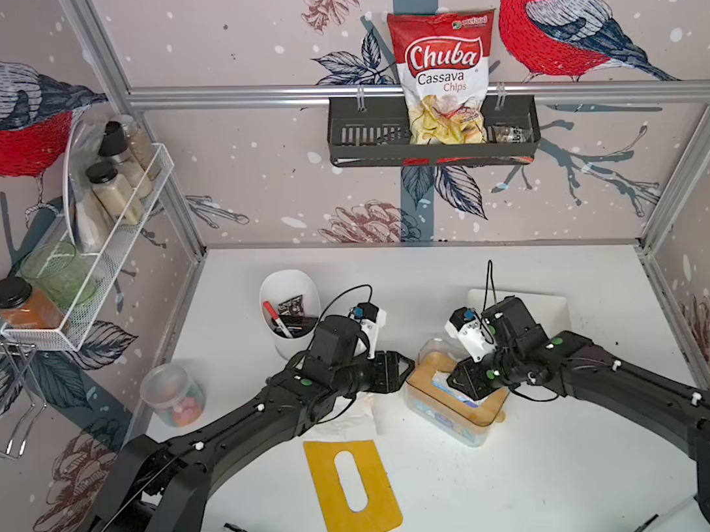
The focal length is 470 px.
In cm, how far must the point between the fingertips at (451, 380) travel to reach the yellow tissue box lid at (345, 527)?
30.7
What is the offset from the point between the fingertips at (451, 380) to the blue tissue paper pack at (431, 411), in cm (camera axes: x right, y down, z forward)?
-3.5, 6.5, 2.9
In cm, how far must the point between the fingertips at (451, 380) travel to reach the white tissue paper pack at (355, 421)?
19.0
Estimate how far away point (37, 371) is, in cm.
75.7
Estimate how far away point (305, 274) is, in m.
0.95
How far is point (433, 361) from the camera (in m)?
0.94
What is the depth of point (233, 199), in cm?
117.9
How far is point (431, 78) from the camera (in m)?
0.83
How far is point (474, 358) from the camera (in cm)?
78.1
